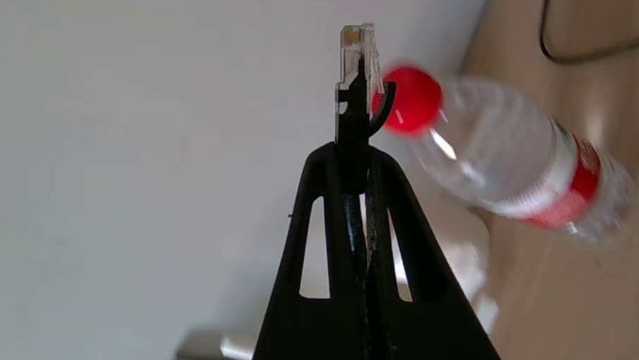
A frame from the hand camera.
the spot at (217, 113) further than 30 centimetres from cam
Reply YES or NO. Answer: YES.
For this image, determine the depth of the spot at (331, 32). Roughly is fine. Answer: 40 centimetres.
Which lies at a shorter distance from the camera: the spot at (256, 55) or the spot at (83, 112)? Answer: The spot at (83, 112).
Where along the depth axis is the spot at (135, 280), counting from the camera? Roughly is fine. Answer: 35 centimetres.
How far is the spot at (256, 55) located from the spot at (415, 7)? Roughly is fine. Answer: 17 centimetres.
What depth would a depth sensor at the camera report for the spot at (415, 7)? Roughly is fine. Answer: 44 centimetres.
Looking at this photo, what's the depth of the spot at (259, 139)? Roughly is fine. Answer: 38 centimetres.
